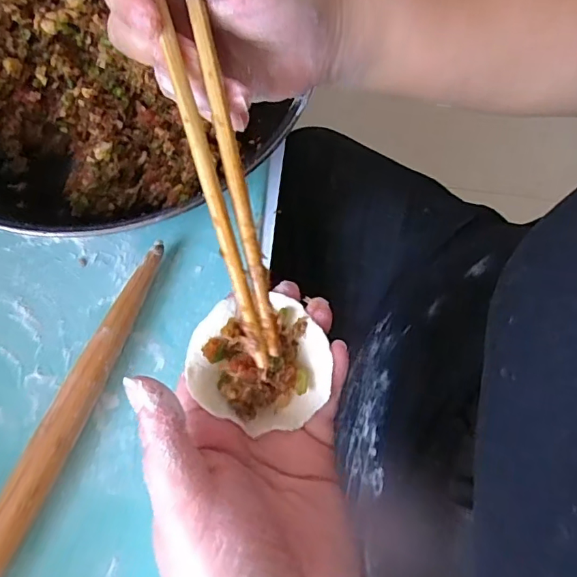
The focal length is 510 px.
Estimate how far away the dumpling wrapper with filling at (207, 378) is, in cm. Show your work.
Endpoints: (184, 365), (333, 365)
Physical size ≈ 6.5 cm
Size in the image = 333 − 184 = 149 px
Distance from the camera = focal length × physical size ÷ size in the image = 510 × 6.5 ÷ 149 = 22.2 cm
